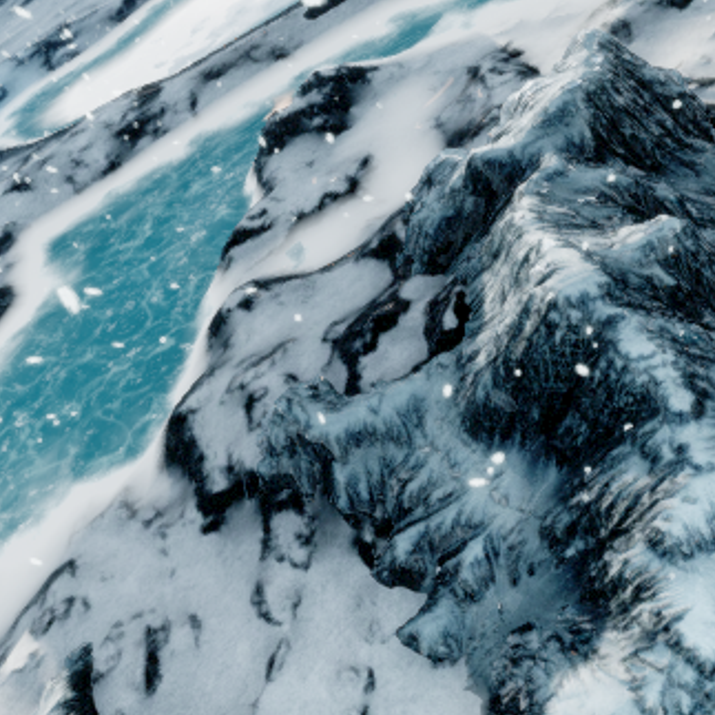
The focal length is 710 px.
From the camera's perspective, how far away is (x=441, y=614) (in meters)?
3.49

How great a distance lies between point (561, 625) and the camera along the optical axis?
3.06m

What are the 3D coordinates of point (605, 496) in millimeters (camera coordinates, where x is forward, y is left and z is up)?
(2962, -1025, -582)

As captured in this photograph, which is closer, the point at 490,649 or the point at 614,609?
the point at 614,609

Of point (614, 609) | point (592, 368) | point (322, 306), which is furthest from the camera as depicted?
point (322, 306)

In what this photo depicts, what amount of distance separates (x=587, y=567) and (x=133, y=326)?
5.86m

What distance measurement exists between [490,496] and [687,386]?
3.64 ft

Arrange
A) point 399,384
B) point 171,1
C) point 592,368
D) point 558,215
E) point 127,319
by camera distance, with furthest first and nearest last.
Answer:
point 171,1 > point 127,319 > point 399,384 > point 558,215 > point 592,368

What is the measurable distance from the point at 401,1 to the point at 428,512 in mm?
8044

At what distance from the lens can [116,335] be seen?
25.2 feet

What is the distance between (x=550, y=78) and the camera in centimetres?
456

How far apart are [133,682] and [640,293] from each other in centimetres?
345

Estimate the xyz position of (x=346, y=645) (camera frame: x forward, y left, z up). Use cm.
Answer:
(367, 6, -150)

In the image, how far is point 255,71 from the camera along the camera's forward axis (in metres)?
10.1

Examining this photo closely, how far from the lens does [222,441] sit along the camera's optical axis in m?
4.85

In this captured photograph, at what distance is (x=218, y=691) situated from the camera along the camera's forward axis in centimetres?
383

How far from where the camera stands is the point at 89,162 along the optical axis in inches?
409

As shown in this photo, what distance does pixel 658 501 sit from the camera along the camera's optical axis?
275 cm

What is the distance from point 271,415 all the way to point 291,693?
1580mm

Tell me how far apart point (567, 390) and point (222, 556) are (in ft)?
8.03

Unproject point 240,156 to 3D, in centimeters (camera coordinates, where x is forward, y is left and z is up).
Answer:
(920, 153, 261)

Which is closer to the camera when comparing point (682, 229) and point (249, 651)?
point (682, 229)

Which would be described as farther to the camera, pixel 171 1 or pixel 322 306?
pixel 171 1
